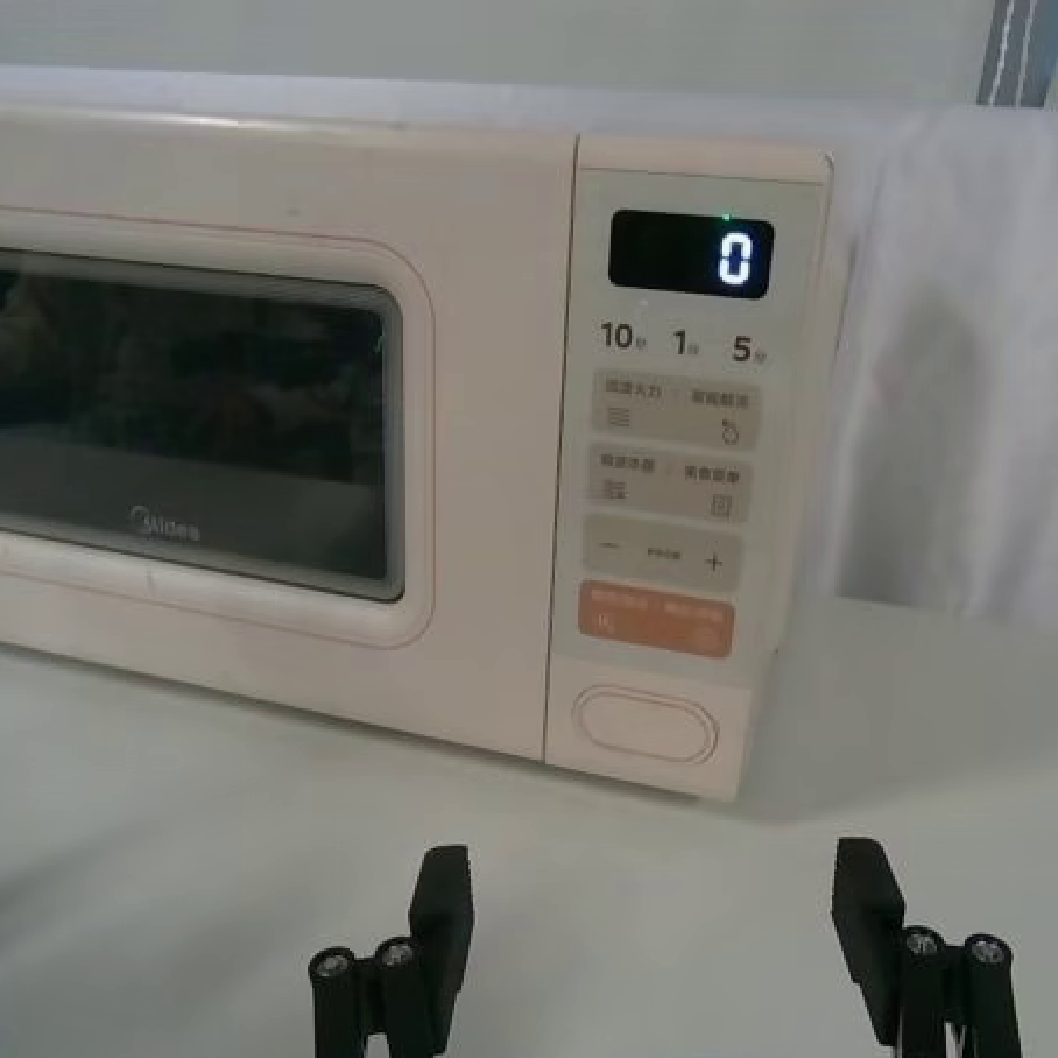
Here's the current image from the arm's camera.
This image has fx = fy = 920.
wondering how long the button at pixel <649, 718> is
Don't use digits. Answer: six centimetres
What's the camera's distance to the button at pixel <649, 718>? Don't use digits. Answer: thirty-six centimetres
